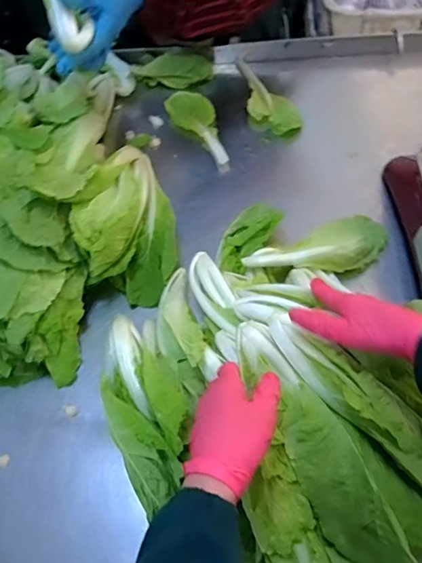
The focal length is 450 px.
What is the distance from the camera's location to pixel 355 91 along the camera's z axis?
863 mm

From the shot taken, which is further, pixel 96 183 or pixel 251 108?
pixel 251 108

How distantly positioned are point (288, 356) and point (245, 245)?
0.707ft

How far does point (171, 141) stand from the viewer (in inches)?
32.71

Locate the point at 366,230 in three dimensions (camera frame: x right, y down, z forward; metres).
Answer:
(0.227, -0.075, 0.660)

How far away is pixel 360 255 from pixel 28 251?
446 mm

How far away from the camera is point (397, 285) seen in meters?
0.637

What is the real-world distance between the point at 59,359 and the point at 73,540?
0.210 metres

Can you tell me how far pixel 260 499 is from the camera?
1.450 ft

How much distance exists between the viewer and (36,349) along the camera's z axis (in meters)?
0.575

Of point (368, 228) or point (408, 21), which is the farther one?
point (408, 21)

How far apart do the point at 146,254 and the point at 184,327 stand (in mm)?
175

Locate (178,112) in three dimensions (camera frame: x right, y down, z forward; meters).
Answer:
(-0.061, -0.315, 0.843)

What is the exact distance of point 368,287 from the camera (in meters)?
0.632

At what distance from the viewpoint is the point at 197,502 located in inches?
12.92

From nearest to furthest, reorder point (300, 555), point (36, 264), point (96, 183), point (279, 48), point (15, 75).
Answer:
point (300, 555) → point (36, 264) → point (96, 183) → point (15, 75) → point (279, 48)

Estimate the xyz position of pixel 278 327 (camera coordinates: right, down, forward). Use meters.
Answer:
(0.072, 0.049, 0.480)

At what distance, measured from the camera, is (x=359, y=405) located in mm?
438

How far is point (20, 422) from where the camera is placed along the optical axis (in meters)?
0.575

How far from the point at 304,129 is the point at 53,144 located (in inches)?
16.83

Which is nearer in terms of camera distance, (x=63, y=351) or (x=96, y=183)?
(x=63, y=351)

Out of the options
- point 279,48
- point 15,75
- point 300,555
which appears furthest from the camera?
point 279,48

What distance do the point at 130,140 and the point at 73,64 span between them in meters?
0.254
